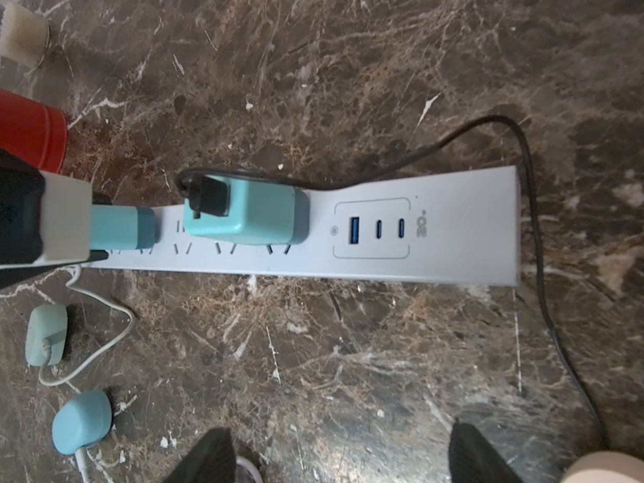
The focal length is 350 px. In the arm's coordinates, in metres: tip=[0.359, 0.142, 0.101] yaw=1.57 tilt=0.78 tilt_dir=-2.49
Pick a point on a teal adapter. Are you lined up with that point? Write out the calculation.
Teal adapter: at (267, 215)
Going straight down, the gripper lands at: (435, 378)
Offset right in the picture ~ -0.053 m
Offset up in the picture ~ 0.070 m
Picture right, in the arm's axes = (cos(yaw), sin(yaw)) = (cos(1.57), sin(1.57)) = (0.001, 1.000)
Picture up, in the arm's axes = (-sin(yaw), cos(yaw)) = (-1.000, 0.001)
Move = offset right * picture right + offset up * picture up = -0.053 * (0.001, 1.000) + 0.070 * (-1.000, 0.001) = (-0.070, -0.053) m
Target = tip + move = (0.359, 0.142) + (-0.070, -0.053) = (0.289, 0.089) m
Distance to move = sqrt((-0.070)**2 + (-0.053)**2) = 0.088 m
Lined up (within 0.02 m)? 0.088 >= 0.02, so no
